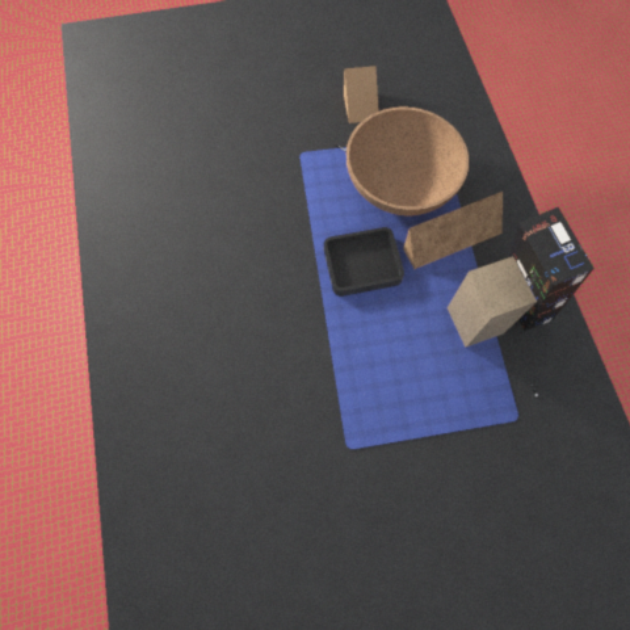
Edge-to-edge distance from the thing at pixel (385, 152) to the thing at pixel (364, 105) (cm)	6.5
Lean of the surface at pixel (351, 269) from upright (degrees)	90
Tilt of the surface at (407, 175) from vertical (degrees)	90
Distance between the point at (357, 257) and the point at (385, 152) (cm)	19.1
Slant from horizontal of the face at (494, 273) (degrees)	0
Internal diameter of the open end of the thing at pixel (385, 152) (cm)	17.5
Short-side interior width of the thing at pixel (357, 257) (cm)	7.9
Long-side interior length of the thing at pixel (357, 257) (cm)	9.7
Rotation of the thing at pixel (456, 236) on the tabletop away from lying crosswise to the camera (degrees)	23
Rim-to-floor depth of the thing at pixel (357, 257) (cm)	1.6
